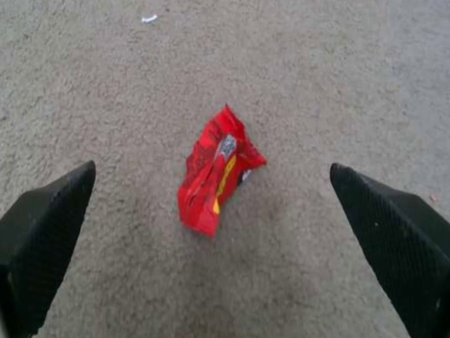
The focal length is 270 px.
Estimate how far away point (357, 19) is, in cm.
24.9
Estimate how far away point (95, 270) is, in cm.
14.2
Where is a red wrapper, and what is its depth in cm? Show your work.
Pixel: (217, 176)
Opposite edges: (180, 220), (245, 131)
Span in the image = √((245 - 180)² + (220 - 131)²) = 110 px
True span ≈ 5.9 cm
Depth = focal length · true span / span in the image = 270 · 5.9 / 110 = 14.5 cm
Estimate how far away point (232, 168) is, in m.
0.157
